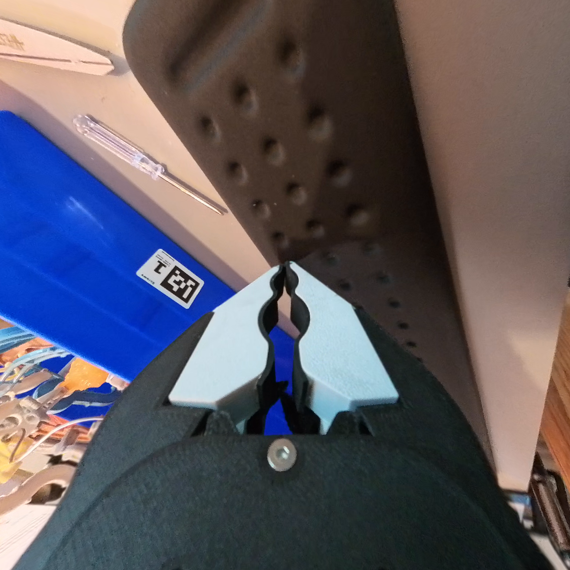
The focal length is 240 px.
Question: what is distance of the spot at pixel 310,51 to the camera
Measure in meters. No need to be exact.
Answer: From the viewpoint of this photo, the spot at pixel 310,51 is 0.09 m away.

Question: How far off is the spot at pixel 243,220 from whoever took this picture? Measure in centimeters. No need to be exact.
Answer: The spot at pixel 243,220 has a depth from the camera of 15 cm.

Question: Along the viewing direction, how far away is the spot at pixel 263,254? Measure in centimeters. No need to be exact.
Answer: The camera is separated from the spot at pixel 263,254 by 16 cm.

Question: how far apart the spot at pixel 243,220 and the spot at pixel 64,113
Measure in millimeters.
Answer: The distance from the spot at pixel 243,220 to the spot at pixel 64,113 is 120 mm.

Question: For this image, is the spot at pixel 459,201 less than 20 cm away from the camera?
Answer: Yes.

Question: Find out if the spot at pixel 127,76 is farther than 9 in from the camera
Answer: No.

